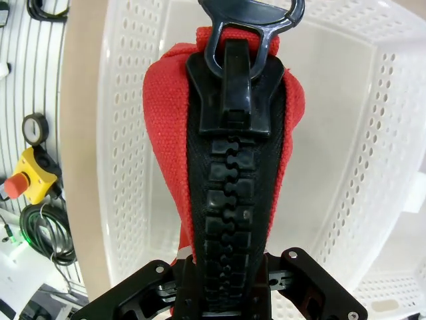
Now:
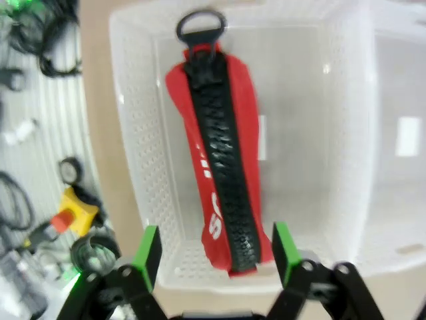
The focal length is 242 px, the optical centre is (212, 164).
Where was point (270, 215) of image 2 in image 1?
hidden
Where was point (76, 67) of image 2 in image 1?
[65, 12]
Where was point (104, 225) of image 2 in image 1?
[59, 197]
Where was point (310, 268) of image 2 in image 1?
on the gripper
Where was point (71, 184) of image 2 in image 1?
[32, 144]
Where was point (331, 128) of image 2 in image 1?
[348, 166]
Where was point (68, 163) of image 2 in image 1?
[33, 119]
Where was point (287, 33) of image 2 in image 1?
[337, 43]
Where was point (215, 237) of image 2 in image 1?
hidden
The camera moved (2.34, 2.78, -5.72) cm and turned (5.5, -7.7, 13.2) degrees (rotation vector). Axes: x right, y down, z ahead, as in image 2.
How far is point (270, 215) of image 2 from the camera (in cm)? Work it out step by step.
Same point in image 1: hidden, so can't triangulate
Depth by eye ≈ 28.8 cm
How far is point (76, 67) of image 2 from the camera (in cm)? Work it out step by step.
Same point in image 1: (65, 12)
Lens distortion: too large to triangulate
Depth by eye ≈ 38.9 cm
